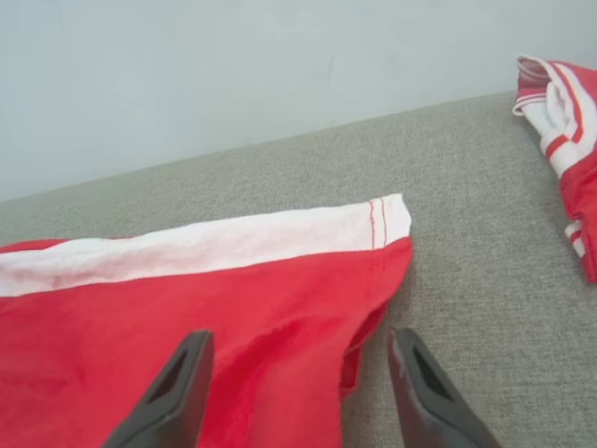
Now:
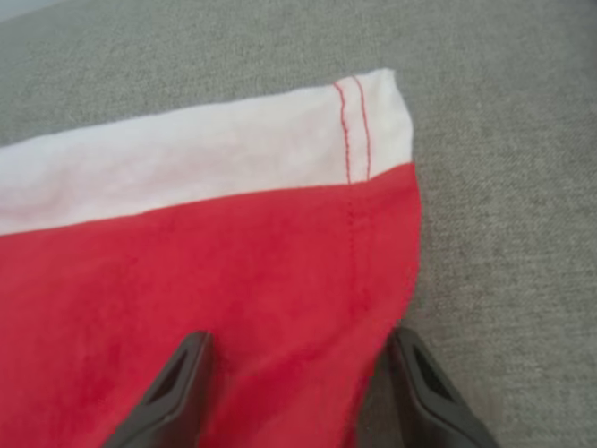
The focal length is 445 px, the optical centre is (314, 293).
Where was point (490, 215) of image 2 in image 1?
[459, 278]
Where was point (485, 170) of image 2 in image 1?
[459, 255]
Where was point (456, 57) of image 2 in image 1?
[450, 194]
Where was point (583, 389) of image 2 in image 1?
[505, 369]
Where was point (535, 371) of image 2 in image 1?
[477, 359]
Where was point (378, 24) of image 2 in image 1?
[404, 175]
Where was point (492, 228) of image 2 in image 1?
[460, 285]
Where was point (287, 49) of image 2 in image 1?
[346, 189]
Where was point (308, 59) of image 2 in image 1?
[358, 194]
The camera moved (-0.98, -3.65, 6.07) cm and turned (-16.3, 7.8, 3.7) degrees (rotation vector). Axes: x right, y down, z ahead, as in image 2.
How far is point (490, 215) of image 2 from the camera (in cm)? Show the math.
In image 1: (459, 278)
Lens distortion: small
With the camera's turn undone = (459, 278) rotated by (16.3, -7.8, -3.7) degrees = (395, 141)
Shift in x = 395 - 490 = -95 px
Pixels from centre = 395 - 314 = 81 px
Depth = (focal length · move right - pixels from centre · move ahead) / shift = (445 · (-0.98) - 81 · 6.07) / (-95) = (-436.1 - 491.67) / (-95) = -927.77 / (-95) = 9.8 cm
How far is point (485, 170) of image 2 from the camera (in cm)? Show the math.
In image 1: (459, 255)
Lens distortion: small
With the camera's turn undone = (459, 255) rotated by (16.3, -7.8, -3.7) degrees = (395, 116)
Shift in x = 395 - 485 = -90 px
Pixels from centre = 395 - 314 = 81 px
Depth = (focal length · move right - pixels from centre · move ahead) / shift = (445 · (-0.98) - 81 · 6.07) / (-90) = (-436.1 - 491.67) / (-90) = -927.77 / (-90) = 10.3 cm
